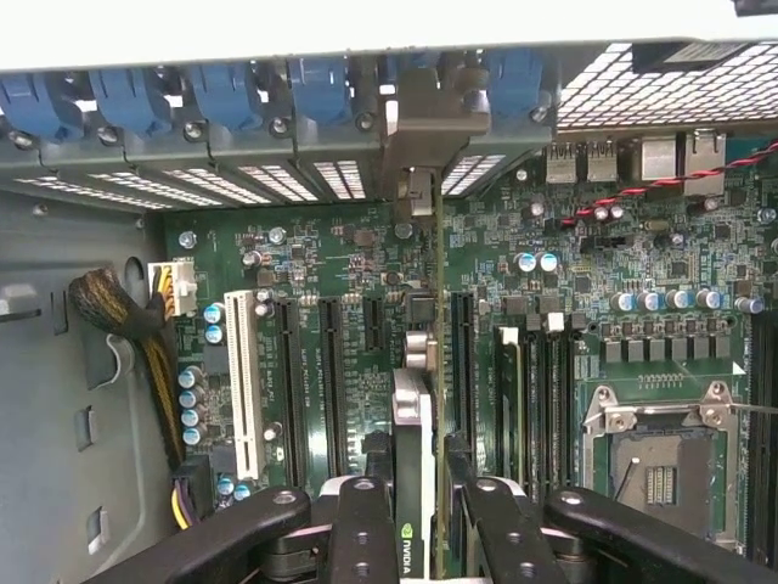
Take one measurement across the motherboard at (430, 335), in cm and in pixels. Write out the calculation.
Physical span: about 27.6 cm
Endpoints: (176, 320), (752, 356)
Span in pixels = sqrt((752 - 176)^2 + (356 - 320)^2) = 577 px
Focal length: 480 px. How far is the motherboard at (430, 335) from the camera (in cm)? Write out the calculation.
Distance = focal length * physical span / span in pixels = 480 * 27.6 / 577 = 23.0 cm
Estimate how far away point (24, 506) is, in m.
0.140
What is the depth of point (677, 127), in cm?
18.5
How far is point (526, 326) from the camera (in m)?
0.209
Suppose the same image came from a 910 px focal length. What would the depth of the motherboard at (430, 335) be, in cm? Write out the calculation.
Distance = focal length * physical span / span in pixels = 910 * 27.6 / 577 = 43.5 cm
